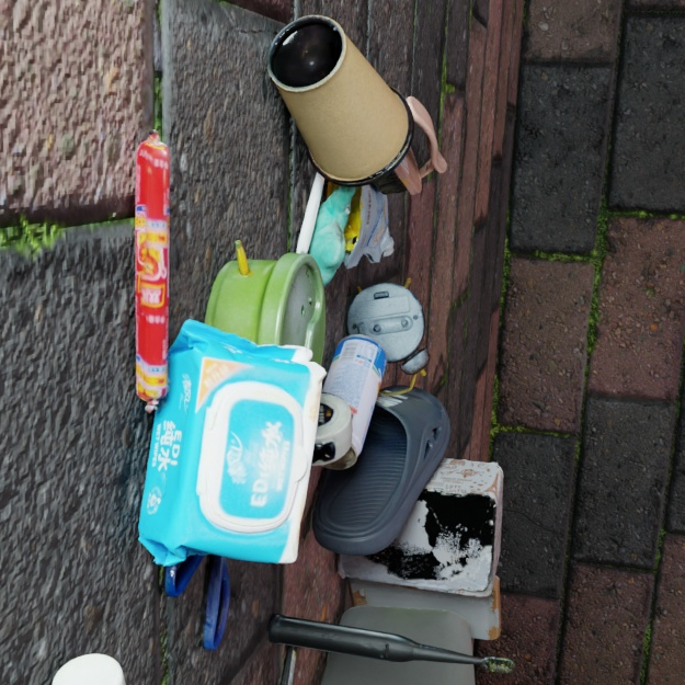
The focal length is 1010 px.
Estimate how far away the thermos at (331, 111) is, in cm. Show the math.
Opposite edges: (298, 18), (379, 179)
Physical size across the line of sight ≈ 14.0 cm
Apparent size = √((379 − 298)² + (179 − 18)²) = 180 px
Distance = focal length × physical size / apparent size = 1010 × 14.0 / 180 = 78.6 cm
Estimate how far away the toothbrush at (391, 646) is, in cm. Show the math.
Opposite edges: (268, 628), (512, 668)
Physical size across the line of sight ≈ 21.2 cm
Apparent size = √((512 − 268)² + (668 − 628)²) = 247 px
Distance = focal length × physical size / apparent size = 1010 × 21.2 / 247 = 86.7 cm
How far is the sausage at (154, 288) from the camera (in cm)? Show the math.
Opposite edges: (153, 132), (151, 411)
Physical size across the line of sight ≈ 15.3 cm
Apparent size = √((153 − 151)² + (411 − 132)²) = 279 px
Distance = focal length × physical size / apparent size = 1010 × 15.3 / 279 = 55.4 cm
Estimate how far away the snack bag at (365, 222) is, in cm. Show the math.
Opposite edges: (371, 186), (371, 262)
Physical size across the line of sight ≈ 7.5 cm
Apparent size = 262 − 186 = 76 px
Distance = focal length × physical size / apparent size = 1010 × 7.5 / 76 = 99.7 cm
